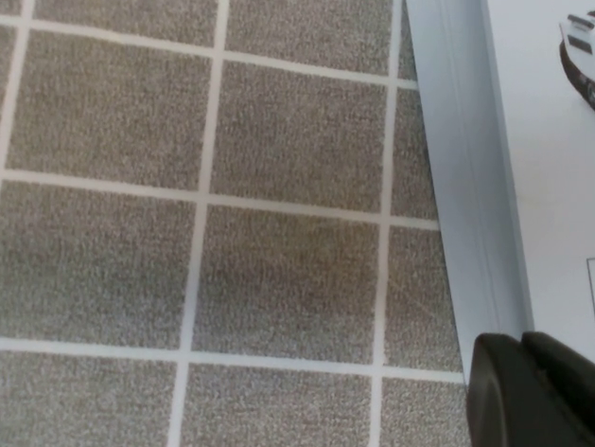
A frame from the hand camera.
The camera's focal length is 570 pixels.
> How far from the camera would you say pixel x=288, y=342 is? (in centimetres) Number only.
13.7
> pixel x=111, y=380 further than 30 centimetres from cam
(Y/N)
N.
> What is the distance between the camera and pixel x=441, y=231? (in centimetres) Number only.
15.0
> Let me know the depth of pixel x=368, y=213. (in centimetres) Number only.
14.8
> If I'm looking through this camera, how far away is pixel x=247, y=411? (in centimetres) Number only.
13.2
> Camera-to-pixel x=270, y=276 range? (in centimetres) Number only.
14.0
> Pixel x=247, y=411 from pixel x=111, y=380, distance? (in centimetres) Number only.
3.1
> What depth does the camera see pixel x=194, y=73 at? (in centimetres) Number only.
14.7
